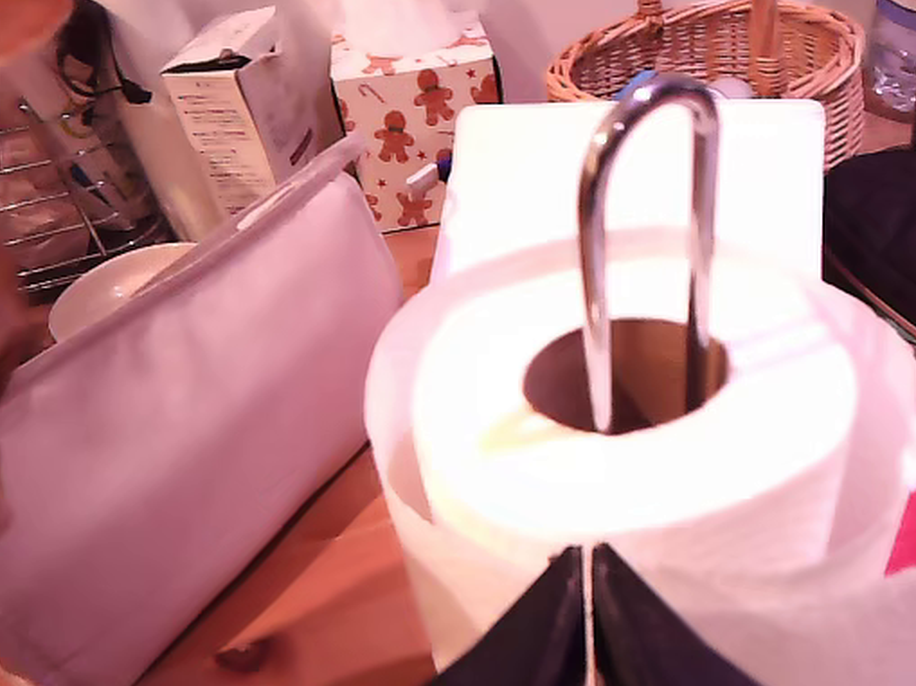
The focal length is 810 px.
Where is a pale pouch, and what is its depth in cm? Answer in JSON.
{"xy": [171, 420], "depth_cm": 35.5}
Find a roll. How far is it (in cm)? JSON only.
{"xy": [727, 476], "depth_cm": 15.0}
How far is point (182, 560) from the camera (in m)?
0.366
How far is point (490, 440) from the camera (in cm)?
16.4
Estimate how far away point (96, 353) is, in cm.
34.1
